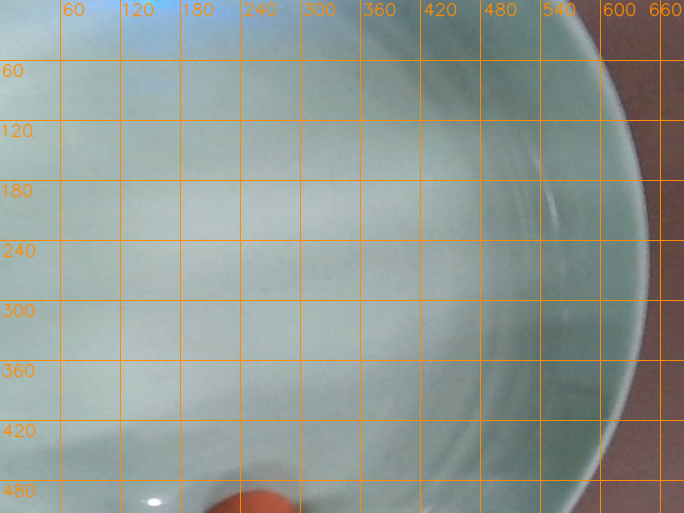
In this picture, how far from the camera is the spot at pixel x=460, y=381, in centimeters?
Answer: Around 15.8 cm
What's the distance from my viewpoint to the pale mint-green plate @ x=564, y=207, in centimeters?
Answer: Around 13.9 cm
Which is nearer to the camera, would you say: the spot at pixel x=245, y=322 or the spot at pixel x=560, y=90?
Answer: The spot at pixel x=560, y=90
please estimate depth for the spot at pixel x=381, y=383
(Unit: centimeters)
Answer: Around 15.9 cm
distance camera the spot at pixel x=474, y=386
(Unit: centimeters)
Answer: Around 15.8 cm
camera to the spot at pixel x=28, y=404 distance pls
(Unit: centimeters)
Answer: Around 14.4 cm
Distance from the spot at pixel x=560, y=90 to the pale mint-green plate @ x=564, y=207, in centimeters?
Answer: Around 2.3 cm
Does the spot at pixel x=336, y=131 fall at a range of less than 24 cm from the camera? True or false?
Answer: True
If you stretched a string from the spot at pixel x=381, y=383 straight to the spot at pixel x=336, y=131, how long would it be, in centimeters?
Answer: Around 5.8 cm
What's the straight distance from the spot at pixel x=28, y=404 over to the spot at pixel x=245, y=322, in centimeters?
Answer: Around 5.1 cm
